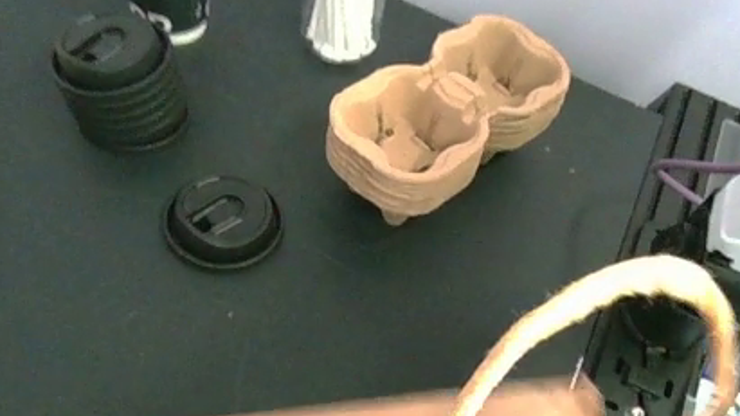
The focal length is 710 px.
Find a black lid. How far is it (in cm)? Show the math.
Pixel: (224, 222)
Opposite edges: (164, 223), (281, 223)
Size in pixels = 281 - 164 = 117 px
Actual size: about 8.5 cm
Depth = focal length * actual size / size in pixels = 710 * 8.5 / 117 = 51.6 cm
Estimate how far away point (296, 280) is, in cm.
52.8
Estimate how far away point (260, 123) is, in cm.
60.3
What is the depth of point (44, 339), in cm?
46.5
